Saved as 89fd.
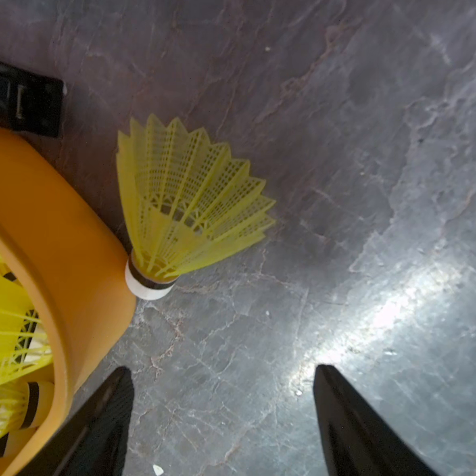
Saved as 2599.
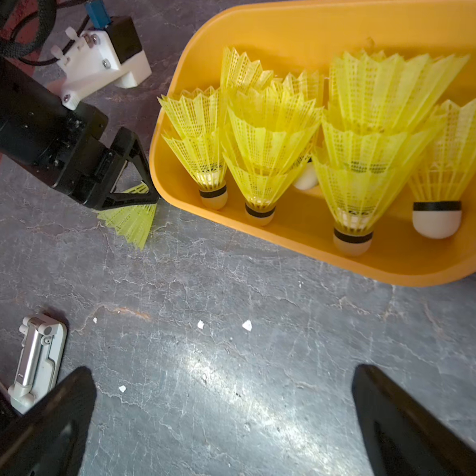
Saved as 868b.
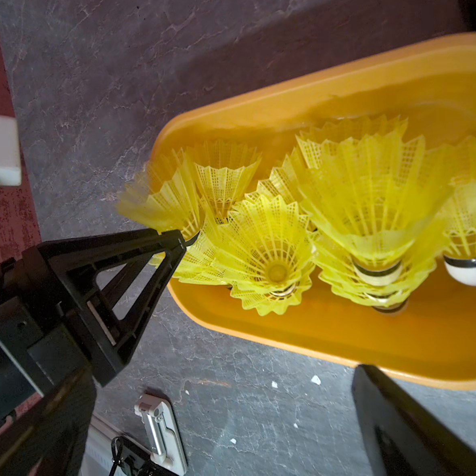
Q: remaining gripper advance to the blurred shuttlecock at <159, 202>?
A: 127 mm
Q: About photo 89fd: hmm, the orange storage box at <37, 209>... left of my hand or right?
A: left
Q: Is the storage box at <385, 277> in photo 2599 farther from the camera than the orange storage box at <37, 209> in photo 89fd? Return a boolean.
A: true
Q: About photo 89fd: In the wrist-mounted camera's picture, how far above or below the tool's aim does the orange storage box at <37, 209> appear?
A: 43 mm up
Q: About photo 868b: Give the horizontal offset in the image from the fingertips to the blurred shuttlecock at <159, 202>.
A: 49 mm to the left
